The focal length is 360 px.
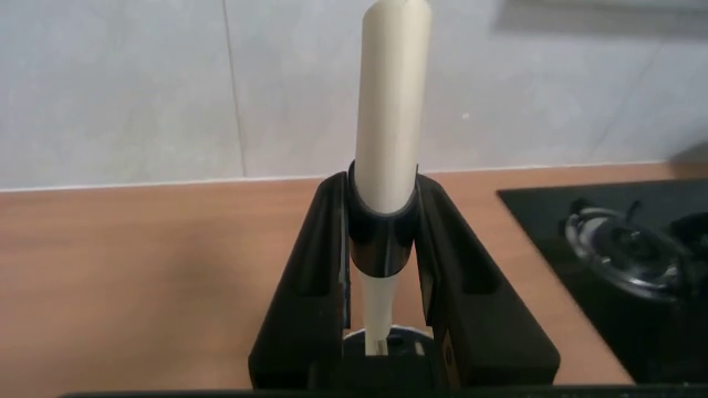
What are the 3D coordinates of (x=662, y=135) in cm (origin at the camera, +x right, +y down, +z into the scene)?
(78.8, -17.5, 91.1)

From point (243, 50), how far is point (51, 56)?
264mm

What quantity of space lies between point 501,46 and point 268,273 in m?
0.552

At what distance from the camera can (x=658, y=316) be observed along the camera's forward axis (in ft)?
1.841

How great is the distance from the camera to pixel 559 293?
1.912 feet

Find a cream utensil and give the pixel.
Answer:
(394, 90)

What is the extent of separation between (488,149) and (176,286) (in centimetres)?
67.0

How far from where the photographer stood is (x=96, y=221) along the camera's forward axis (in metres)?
0.563

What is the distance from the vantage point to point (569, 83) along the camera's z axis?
72.5 centimetres

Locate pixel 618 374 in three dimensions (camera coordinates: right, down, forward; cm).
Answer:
(36.0, 23.2, 48.4)

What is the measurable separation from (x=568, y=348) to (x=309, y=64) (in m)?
0.578

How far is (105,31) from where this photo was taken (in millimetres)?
493

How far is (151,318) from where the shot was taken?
458 mm

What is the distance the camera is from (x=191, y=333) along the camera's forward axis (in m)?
0.452

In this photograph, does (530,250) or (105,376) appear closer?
(105,376)

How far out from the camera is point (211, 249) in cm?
55.4

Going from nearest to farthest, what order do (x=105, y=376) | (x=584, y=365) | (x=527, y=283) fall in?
(x=105, y=376)
(x=584, y=365)
(x=527, y=283)

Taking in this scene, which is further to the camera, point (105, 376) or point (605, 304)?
point (605, 304)
